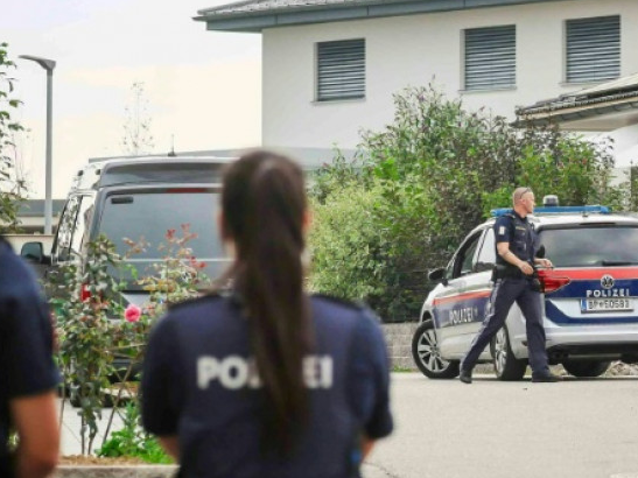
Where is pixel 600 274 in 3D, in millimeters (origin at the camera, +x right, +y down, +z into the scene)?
(2724, 345, 20926)

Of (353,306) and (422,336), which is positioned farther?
(422,336)

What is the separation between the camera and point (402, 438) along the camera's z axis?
48.6 ft

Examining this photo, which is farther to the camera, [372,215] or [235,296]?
[372,215]

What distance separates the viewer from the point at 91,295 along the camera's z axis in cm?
1028

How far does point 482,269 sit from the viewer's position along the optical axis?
22.0m

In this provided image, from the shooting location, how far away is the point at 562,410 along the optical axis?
672 inches

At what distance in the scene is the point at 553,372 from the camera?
80.9 feet

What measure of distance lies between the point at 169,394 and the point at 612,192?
85.8ft

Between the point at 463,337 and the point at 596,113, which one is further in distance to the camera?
the point at 596,113

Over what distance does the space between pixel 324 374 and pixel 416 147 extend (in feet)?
109

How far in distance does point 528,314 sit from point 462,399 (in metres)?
1.89

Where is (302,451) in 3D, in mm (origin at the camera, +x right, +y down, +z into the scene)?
(-30, 389, 3938)

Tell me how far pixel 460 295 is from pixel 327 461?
60.9ft

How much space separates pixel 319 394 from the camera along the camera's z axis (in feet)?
13.1

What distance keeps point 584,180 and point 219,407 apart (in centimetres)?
2612

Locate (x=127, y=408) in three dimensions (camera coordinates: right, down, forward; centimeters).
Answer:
(-92, 82, 1038)

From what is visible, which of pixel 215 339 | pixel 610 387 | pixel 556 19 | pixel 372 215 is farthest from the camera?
pixel 556 19

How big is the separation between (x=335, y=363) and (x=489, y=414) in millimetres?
12999

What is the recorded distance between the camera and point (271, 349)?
393 cm

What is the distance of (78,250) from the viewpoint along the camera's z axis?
65.4 ft

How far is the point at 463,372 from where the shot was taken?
21.1 metres

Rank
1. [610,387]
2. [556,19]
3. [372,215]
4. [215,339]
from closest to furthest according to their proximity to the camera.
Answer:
[215,339] → [610,387] → [372,215] → [556,19]
